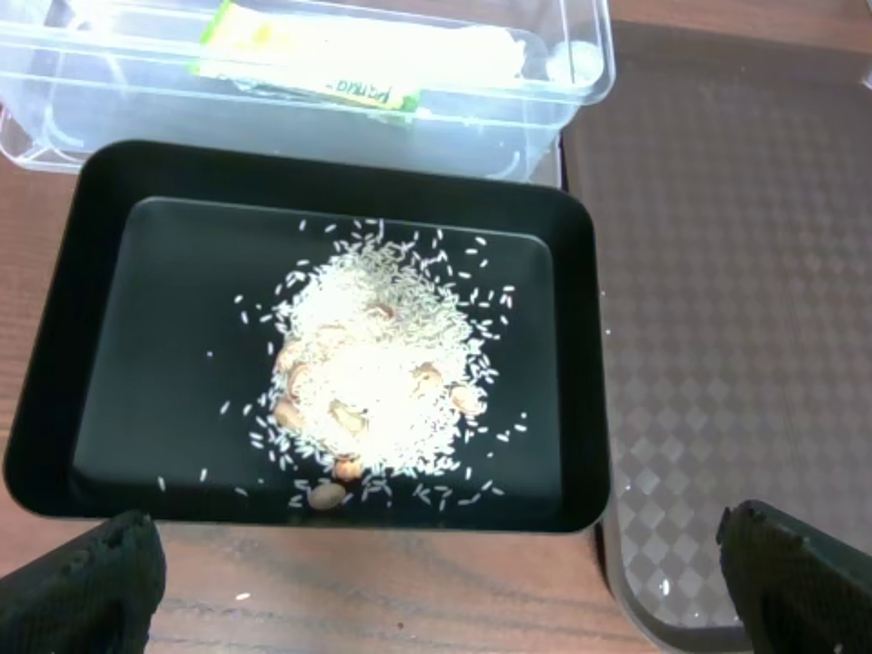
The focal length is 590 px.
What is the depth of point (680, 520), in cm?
32.2
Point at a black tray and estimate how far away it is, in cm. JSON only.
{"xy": [197, 220], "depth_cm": 33.3}
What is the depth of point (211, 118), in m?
0.29
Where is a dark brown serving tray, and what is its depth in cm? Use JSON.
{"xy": [809, 353], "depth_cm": 37.1}
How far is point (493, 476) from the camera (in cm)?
31.4
